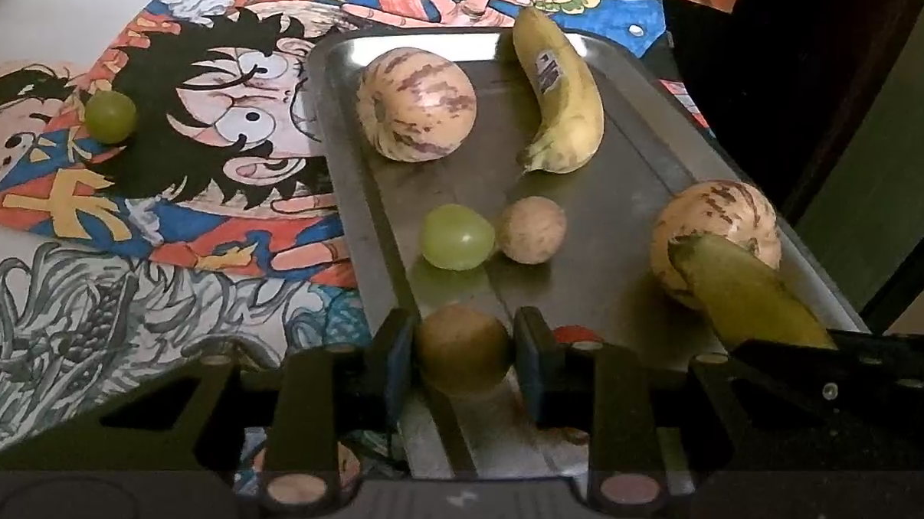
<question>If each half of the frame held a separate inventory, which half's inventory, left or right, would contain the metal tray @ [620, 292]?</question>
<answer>Right</answer>
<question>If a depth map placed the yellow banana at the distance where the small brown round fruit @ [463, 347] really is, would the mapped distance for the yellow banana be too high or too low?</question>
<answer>Too low</answer>
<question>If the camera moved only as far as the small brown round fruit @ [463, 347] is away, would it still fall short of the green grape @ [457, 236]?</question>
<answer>Yes</answer>
